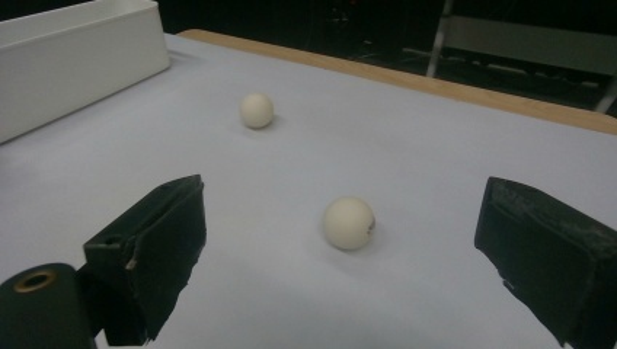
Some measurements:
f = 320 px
If the wooden strip seen at (590, 119) were pulled directly toward the smooth cream ball seen at (348, 215), would it move to the right or left in the image?
left
If I put my fingers on the left side of the smooth cream ball seen at (348, 215), from the camera's view, are they between the smooth cream ball seen at (348, 215) and the wooden strip seen at (590, 119)?
no
Is the sign of range_to(the wooden strip seen at (590, 119)) minus range_to(the smooth cream ball seen at (348, 215)) positive or negative?
positive
If this picture were rotated 90 degrees clockwise, which of the smooth cream ball seen at (348, 215) or the wooden strip seen at (590, 119) would be further left?
the smooth cream ball
